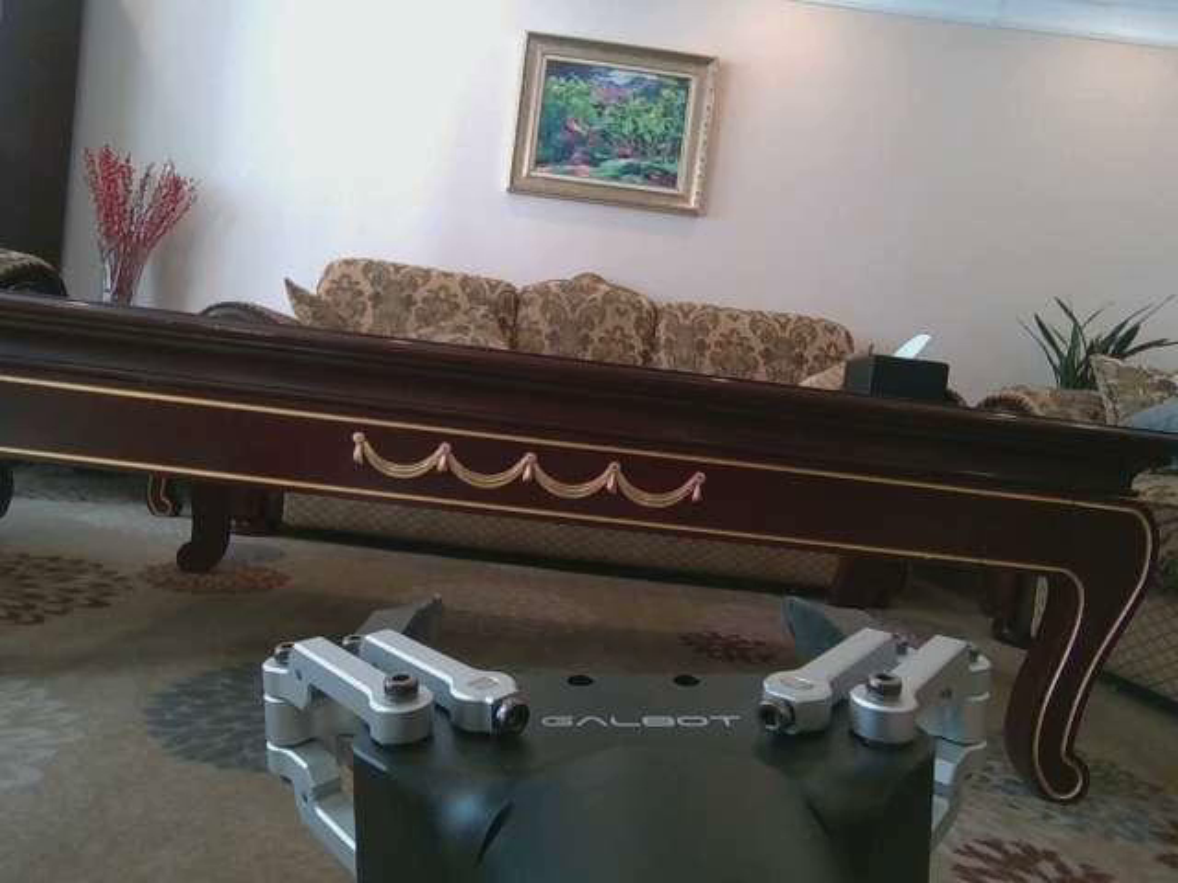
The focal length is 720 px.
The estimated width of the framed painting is 2.6ft.
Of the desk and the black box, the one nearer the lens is the desk.
